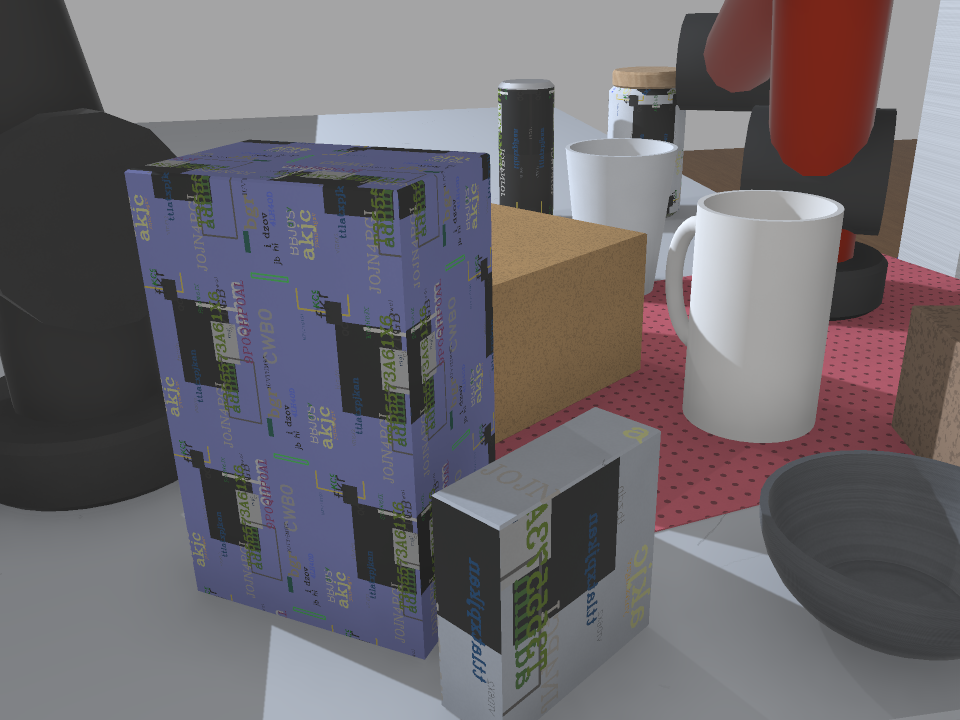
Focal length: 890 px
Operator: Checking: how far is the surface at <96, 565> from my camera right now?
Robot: 14.6 inches.
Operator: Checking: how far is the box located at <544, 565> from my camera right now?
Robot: 10.4 inches.
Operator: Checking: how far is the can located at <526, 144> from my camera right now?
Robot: 32.9 inches.
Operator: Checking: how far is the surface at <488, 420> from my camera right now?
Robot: 13.2 inches.
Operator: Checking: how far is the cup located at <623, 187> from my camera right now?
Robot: 24.5 inches.
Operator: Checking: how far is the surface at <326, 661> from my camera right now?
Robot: 12.4 inches.
